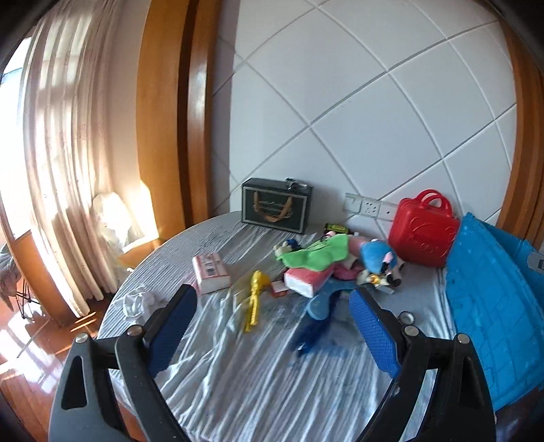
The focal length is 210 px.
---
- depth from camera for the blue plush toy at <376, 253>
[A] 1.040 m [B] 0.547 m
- [B]
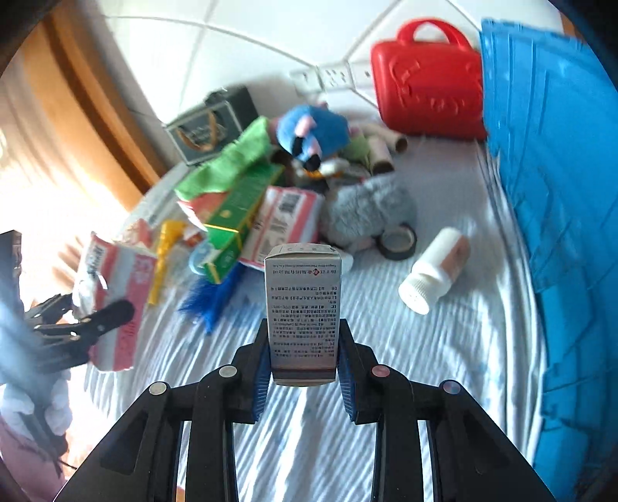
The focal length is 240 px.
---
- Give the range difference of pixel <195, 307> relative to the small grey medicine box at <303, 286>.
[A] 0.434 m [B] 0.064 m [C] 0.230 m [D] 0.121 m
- [C]
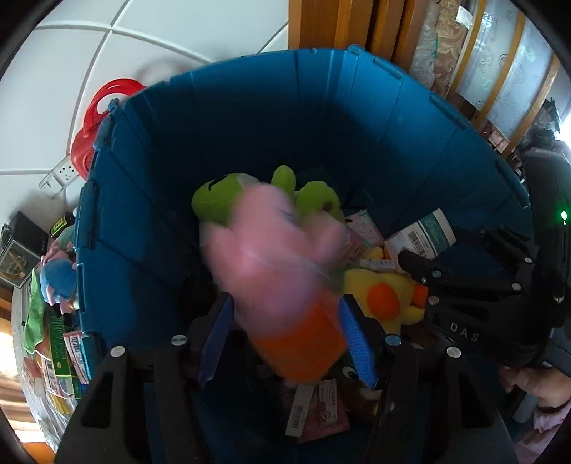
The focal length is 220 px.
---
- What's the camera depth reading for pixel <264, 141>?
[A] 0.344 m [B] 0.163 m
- [A]
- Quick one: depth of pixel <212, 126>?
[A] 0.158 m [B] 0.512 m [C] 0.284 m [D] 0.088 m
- [C]
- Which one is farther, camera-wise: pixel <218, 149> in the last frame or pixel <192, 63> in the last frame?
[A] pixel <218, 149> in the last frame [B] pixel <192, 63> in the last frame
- [B]
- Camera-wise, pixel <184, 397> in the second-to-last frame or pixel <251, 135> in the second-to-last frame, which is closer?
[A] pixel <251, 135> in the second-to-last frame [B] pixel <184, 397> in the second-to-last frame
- [B]
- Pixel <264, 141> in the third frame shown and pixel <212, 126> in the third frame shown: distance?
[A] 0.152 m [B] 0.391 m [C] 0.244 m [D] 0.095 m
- [D]
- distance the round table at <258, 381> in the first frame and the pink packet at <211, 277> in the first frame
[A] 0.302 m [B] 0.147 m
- [A]
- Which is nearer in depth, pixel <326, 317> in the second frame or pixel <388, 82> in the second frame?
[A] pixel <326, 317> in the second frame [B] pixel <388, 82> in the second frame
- [A]
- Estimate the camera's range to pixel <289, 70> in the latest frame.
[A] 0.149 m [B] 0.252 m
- [B]
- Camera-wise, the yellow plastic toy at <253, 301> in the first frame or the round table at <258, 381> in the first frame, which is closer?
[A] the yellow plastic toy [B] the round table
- [B]
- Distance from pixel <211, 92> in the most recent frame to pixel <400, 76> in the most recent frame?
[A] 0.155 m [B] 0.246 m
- [B]
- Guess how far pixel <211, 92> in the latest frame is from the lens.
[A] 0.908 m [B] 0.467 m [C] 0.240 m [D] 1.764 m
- [C]
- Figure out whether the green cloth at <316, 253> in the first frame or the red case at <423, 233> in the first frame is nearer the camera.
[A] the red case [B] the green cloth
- [B]
